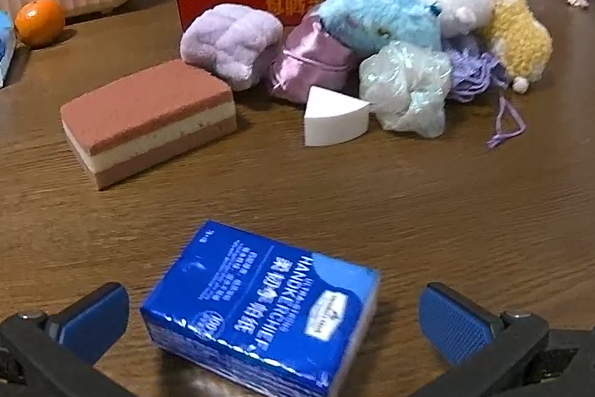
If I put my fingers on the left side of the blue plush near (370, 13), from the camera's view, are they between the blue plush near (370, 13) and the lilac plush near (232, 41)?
yes
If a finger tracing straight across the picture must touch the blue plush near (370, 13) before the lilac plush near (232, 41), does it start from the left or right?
right
